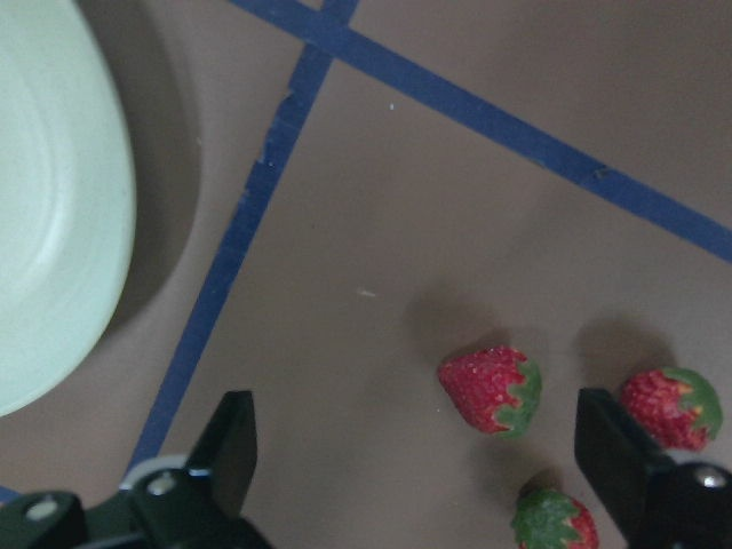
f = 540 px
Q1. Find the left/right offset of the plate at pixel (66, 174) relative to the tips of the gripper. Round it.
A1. Left 4 in

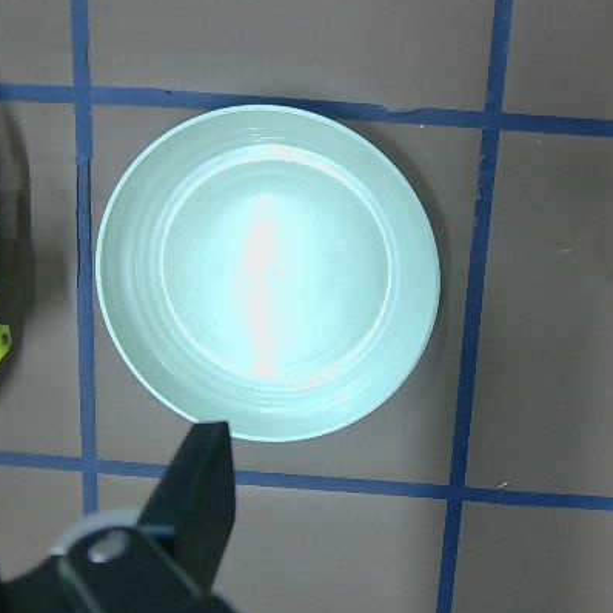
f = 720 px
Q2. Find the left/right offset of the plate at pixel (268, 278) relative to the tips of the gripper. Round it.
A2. Left 4 in

